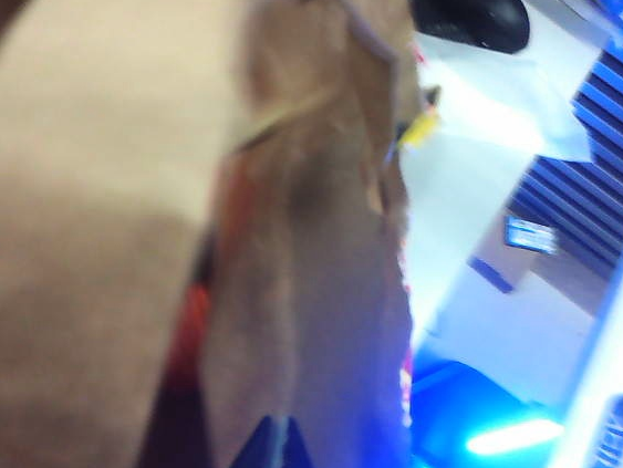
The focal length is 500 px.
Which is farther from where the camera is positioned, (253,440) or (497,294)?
(497,294)

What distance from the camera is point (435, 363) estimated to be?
45.82 inches

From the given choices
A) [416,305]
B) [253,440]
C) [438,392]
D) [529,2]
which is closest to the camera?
[253,440]

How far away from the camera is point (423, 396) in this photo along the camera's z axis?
39.90 inches

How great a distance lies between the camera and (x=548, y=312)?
1.270m

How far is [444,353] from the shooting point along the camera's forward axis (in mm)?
1189

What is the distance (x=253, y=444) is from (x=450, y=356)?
1182mm

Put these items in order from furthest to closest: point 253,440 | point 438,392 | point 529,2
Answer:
point 438,392 → point 529,2 → point 253,440

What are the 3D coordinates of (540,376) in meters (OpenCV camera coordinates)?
(0.550, 0.343, 1.203)

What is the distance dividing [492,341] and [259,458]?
48.84 inches

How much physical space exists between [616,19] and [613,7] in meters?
0.015

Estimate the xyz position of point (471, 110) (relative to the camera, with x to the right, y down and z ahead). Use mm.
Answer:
(163, -126, 505)

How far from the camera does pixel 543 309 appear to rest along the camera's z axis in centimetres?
127.1

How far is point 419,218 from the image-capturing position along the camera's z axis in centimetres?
45.1

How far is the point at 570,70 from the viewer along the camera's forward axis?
54.4 centimetres

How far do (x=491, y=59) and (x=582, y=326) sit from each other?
3.239 ft

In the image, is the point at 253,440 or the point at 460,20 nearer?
the point at 253,440

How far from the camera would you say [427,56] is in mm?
523

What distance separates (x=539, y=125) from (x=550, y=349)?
2.951 ft

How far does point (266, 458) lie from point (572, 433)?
388mm

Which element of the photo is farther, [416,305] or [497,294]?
[497,294]

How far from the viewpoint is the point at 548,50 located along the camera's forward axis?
55.0cm

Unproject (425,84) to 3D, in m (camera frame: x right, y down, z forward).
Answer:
(0.117, -0.154, 0.512)
